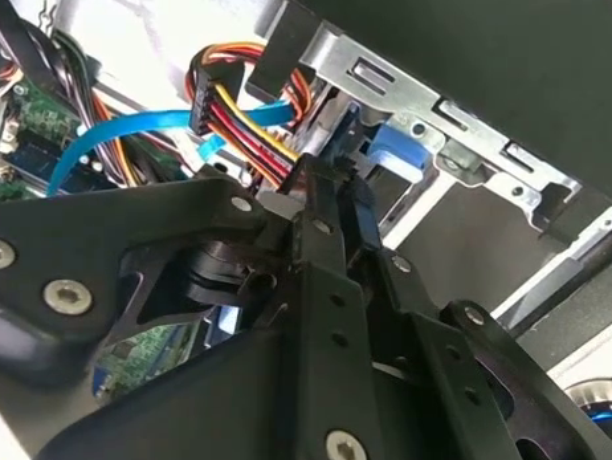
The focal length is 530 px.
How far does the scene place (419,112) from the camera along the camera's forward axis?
13.4 cm

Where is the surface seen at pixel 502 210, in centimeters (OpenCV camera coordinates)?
(8.4, -0.9, 22.7)

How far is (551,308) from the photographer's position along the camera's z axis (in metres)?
0.160

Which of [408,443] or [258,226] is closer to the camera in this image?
[408,443]

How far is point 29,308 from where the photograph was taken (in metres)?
0.065

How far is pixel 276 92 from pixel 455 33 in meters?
0.045

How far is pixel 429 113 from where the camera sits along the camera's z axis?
13.4cm

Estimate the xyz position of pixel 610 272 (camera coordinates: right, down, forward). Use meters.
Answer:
(0.086, 0.012, 0.150)

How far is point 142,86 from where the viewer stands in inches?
12.41

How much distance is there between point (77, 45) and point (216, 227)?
18.9 cm

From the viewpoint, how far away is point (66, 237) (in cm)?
7.9

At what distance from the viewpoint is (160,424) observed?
0.207 feet

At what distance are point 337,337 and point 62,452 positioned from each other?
0.042 meters

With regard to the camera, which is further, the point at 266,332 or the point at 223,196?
the point at 223,196

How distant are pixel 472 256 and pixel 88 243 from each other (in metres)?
0.183

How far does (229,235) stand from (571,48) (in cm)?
8.6

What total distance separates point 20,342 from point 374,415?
1.82 inches

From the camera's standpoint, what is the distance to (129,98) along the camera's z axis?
320mm

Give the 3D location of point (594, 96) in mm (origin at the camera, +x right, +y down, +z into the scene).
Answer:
(67, -31, 123)

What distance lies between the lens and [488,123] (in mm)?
130

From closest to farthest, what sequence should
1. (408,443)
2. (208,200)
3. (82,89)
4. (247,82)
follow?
(408,443), (208,200), (247,82), (82,89)

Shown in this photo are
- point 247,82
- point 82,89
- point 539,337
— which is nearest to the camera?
point 247,82

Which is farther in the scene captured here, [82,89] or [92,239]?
[82,89]
